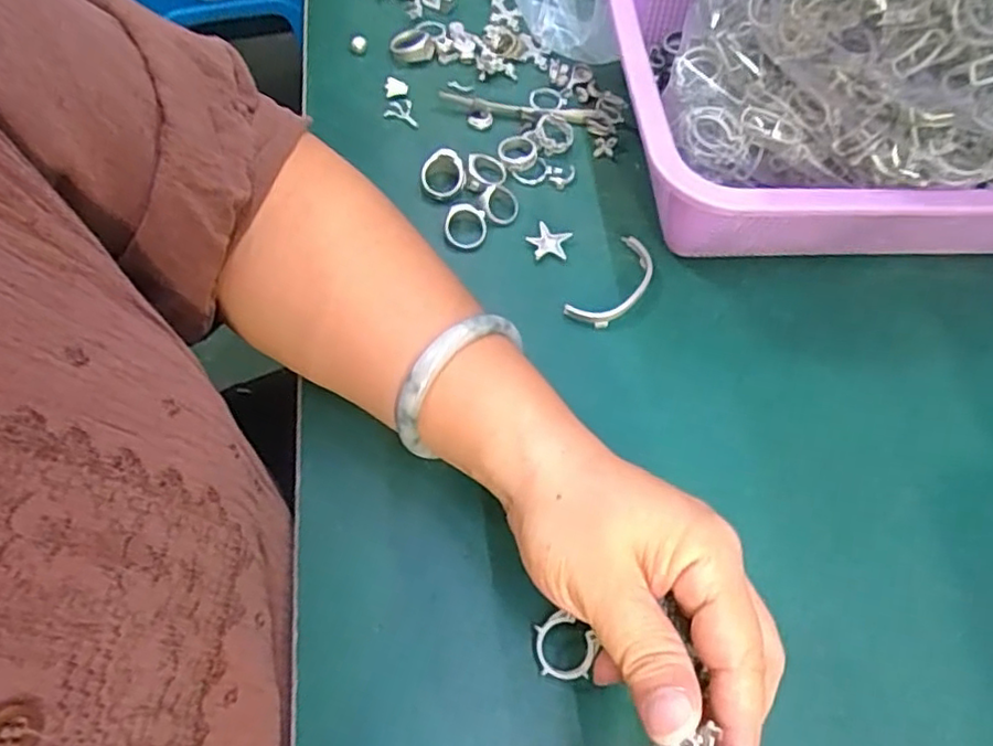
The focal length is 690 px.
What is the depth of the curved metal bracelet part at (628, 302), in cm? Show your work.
Edges: (643, 244), (576, 321)
Physical size ≈ 5.5 cm
Size in pixels = √((643 − 576)² + (321 − 244)²) = 102 px
Distance from the camera = focal length × physical size ÷ size in pixels = 690 × 5.5 ÷ 102 = 37.2 cm
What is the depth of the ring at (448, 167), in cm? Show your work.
Edges: (443, 147), (443, 201)
Physical size ≈ 3.0 cm
Size in pixels = 201 − 147 = 54 px
Distance from the camera = focal length × physical size ÷ size in pixels = 690 × 3.0 ÷ 54 = 38.3 cm
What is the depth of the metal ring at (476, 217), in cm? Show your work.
Edges: (465, 203), (465, 251)
Physical size ≈ 2.7 cm
Size in pixels = 251 − 203 = 48 px
Distance from the camera = focal length × physical size ÷ size in pixels = 690 × 2.7 ÷ 48 = 38.8 cm
